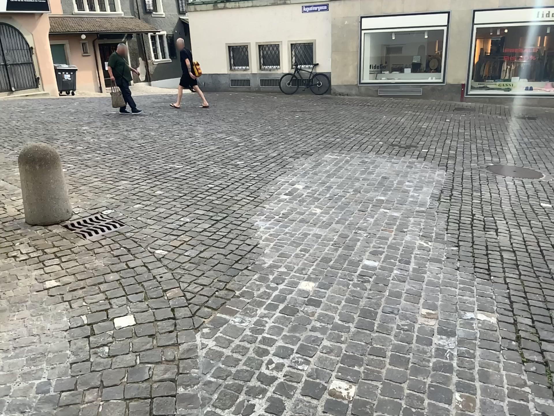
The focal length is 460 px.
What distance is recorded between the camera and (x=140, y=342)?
7.95 ft

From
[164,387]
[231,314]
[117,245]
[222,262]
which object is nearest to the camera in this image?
[164,387]

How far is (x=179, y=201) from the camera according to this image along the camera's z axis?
471 centimetres

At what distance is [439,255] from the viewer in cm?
370

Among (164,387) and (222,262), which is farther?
(222,262)

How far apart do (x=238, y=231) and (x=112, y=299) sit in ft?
4.47

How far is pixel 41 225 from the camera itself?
4.11 m

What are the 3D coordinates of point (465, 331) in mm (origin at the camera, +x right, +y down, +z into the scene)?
(1098, 700, 2629)

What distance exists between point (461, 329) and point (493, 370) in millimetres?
371

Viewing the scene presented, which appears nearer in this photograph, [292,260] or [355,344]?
[355,344]

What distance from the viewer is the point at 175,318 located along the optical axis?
2.65 meters

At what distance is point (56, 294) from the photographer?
9.48 ft

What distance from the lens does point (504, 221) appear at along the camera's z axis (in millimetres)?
4625

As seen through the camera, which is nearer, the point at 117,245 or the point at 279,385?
the point at 279,385

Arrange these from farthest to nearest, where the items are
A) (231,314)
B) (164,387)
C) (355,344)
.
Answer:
(231,314) → (355,344) → (164,387)

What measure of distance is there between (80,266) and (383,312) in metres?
2.10

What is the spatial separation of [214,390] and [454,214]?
3461mm

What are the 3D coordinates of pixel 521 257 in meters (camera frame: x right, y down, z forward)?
(2.01, 0.40, 3.73)

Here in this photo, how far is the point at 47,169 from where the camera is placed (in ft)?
13.0

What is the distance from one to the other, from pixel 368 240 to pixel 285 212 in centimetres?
93

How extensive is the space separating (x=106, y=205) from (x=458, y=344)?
3435 millimetres

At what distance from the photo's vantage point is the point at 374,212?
4.64 m

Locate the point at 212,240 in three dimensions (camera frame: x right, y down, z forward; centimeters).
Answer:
(-49, 26, 376)
